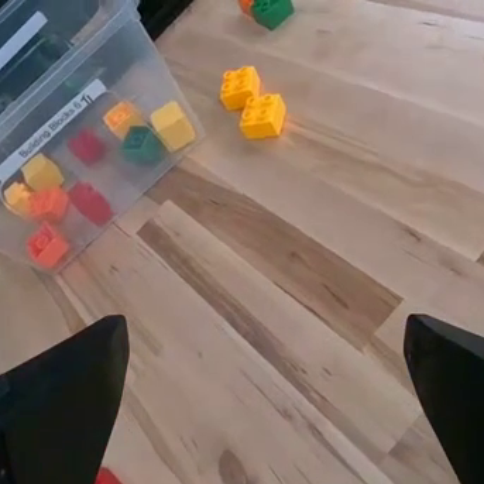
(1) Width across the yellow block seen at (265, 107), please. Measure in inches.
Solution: About 1.5 inches
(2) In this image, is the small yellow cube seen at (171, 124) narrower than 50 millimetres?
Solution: Yes
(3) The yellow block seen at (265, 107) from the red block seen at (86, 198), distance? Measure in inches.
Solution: About 7.0 inches
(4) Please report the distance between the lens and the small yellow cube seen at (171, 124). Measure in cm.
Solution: About 41.0 centimetres
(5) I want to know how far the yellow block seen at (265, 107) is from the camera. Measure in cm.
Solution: About 39.8 centimetres
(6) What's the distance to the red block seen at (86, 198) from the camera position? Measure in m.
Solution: About 0.410 metres
